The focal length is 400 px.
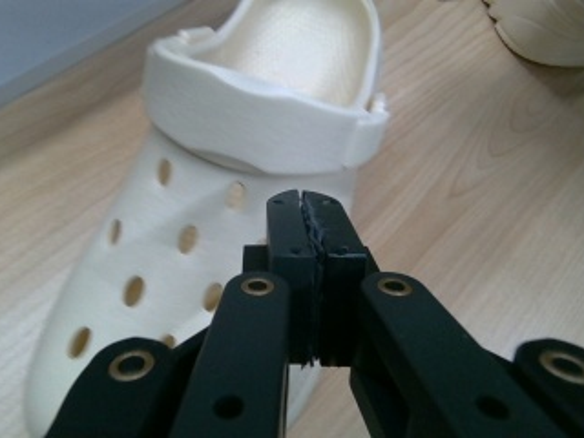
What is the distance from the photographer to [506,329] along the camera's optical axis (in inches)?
8.68

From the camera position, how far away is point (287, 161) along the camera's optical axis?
0.113 metres

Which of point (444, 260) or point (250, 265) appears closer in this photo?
point (250, 265)

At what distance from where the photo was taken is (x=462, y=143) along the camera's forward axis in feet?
0.859

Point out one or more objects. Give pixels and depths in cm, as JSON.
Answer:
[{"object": "heel strap", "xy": [258, 119], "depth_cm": 10.3}]

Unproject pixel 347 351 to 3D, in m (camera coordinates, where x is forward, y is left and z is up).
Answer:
(0.081, -0.011, -0.027)

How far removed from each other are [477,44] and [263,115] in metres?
0.263

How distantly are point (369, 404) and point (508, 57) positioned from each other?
0.311 meters

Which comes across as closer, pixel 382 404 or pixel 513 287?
pixel 382 404

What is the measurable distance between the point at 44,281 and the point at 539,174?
0.294 meters

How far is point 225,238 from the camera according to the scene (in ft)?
0.390

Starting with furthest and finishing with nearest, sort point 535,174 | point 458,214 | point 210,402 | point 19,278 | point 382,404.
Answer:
1. point 535,174
2. point 458,214
3. point 19,278
4. point 382,404
5. point 210,402

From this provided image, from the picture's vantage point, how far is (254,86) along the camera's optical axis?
0.101 metres

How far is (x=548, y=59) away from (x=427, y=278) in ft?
0.656

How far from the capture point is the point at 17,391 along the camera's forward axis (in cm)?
16.0

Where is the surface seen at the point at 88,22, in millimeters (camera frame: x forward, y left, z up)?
(226, 121, 117)

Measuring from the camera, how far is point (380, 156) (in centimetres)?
24.5

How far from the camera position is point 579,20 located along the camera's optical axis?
27.5 cm
